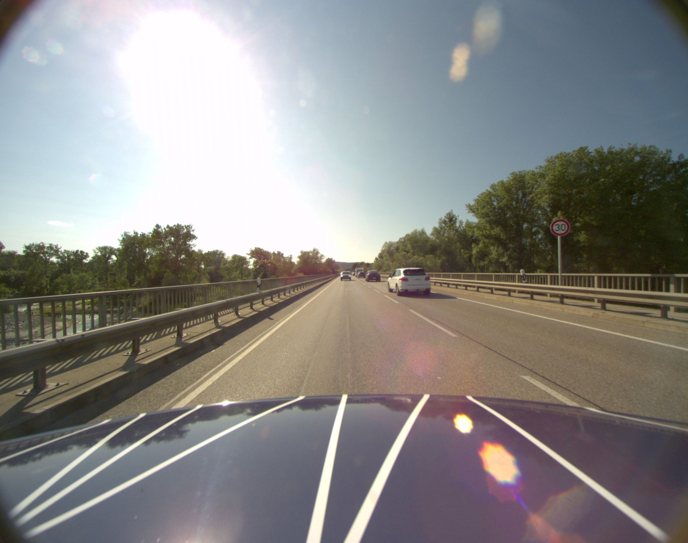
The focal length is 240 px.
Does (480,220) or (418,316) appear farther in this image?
(480,220)

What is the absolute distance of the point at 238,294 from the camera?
11.0 meters

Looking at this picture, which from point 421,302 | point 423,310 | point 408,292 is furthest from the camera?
point 408,292

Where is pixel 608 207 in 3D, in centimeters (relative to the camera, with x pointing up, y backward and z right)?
(1376, -5004, 5453)

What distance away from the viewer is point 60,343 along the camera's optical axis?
4.13 m

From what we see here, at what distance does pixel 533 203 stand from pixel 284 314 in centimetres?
7447

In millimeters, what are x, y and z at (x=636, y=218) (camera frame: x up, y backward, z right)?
(10738, -46926, 56516)

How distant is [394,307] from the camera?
10834mm

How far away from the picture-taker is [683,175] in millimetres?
48020

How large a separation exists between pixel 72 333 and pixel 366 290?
17813 millimetres

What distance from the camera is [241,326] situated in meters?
7.27

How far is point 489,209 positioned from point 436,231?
15.3m

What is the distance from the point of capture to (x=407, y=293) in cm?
1320

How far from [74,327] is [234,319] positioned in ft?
13.0

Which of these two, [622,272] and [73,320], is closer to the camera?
[73,320]

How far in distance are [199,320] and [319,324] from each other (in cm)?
337

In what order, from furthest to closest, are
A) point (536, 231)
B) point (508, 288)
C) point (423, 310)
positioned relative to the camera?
point (536, 231), point (508, 288), point (423, 310)

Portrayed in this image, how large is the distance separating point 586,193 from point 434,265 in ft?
119

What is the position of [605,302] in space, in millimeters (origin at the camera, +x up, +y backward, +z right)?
(-767, -6610, 7121)

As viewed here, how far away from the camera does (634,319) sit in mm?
6412

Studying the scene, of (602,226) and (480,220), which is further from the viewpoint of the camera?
(480,220)

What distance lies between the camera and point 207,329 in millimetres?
6733

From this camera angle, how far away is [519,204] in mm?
64489
